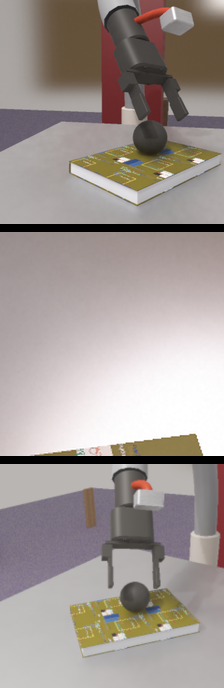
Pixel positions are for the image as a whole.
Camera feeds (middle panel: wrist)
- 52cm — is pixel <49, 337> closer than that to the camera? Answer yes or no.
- Yes
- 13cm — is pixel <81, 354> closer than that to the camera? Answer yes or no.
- No
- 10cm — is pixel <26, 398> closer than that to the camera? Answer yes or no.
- No
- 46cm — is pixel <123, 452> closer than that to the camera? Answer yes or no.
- Yes
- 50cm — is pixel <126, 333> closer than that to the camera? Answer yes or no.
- Yes
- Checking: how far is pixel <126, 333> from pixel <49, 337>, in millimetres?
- 57mm
